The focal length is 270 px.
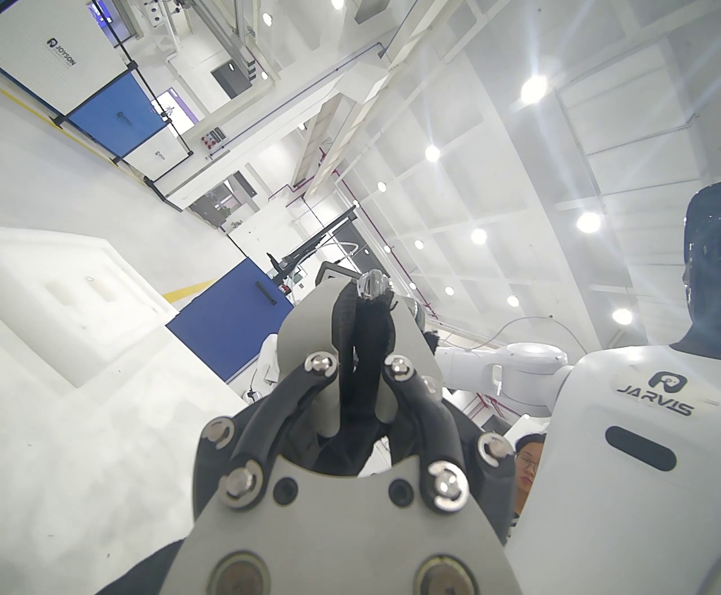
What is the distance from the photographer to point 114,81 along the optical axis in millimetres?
2811

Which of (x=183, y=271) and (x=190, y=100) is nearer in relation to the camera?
(x=183, y=271)

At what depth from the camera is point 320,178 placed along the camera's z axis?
6.272m

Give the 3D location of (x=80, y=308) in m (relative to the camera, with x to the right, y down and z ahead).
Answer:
(-0.343, 0.008, 0.330)

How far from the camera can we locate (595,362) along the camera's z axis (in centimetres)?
36.0

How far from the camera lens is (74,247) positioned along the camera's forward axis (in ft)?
1.316

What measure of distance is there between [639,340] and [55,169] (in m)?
6.240

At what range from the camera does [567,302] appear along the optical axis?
3.564 metres

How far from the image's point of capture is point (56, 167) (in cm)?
208.1

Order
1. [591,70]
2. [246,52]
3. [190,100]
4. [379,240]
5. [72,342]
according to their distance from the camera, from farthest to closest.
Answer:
[379,240]
[190,100]
[246,52]
[591,70]
[72,342]

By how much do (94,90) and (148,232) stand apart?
5.592 feet

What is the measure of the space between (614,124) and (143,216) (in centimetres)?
492.5

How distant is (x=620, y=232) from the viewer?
2.527 metres

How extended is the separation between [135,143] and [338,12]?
3.398 metres

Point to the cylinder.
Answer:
(373, 284)

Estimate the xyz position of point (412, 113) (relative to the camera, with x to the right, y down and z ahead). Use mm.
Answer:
(970, -2690, 3751)

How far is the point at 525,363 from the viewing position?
480 millimetres

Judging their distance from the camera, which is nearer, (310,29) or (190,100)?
(310,29)
